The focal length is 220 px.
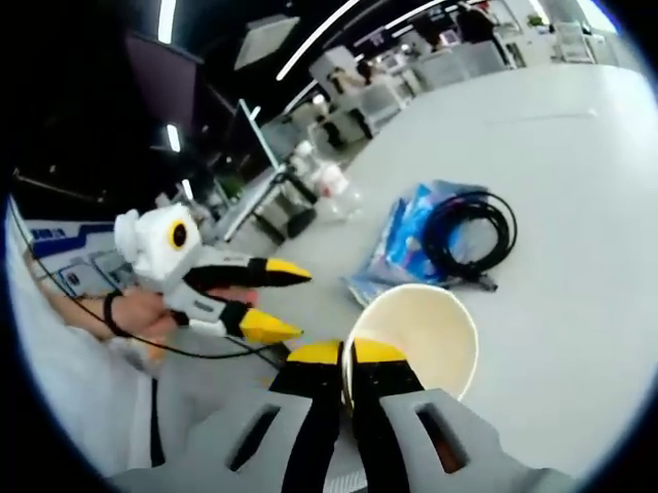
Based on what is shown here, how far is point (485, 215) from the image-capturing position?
21.4cm

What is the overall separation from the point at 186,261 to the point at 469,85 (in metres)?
1.039

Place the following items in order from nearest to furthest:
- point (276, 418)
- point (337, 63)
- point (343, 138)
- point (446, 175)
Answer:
point (276, 418)
point (446, 175)
point (337, 63)
point (343, 138)

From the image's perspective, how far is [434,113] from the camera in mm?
585

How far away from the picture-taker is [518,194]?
0.675 ft

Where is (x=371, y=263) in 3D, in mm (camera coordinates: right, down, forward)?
(42, 30, 283)

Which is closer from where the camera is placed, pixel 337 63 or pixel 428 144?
pixel 428 144

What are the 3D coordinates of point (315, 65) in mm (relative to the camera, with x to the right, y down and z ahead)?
(-478, -3463, 3253)

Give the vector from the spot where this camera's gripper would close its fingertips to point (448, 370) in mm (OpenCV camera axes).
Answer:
(51, 18, -31)

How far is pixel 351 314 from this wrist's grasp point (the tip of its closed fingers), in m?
0.144

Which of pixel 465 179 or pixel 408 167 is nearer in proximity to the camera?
pixel 465 179

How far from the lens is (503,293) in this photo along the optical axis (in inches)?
6.20

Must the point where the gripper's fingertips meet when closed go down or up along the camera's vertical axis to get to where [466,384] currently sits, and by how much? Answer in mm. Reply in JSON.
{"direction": "down", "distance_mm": 22}

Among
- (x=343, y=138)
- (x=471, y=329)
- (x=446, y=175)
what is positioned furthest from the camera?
(x=343, y=138)

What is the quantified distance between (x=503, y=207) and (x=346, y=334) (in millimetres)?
251

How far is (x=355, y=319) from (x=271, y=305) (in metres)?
0.215

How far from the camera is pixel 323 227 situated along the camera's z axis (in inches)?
19.52

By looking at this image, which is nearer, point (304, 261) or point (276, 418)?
point (276, 418)

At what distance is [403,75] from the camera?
9.141ft

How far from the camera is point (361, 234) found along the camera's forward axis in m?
0.377

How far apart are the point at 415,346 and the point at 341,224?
352mm

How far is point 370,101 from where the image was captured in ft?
7.855

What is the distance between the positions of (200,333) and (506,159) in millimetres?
450

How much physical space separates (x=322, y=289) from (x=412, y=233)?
0.170m

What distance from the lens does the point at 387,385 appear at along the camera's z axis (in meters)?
0.061

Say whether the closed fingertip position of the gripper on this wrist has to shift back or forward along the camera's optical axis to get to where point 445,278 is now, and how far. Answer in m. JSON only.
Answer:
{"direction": "forward", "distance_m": 0.069}

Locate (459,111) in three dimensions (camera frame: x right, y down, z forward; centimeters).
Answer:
(34.8, -37.7, 48.3)
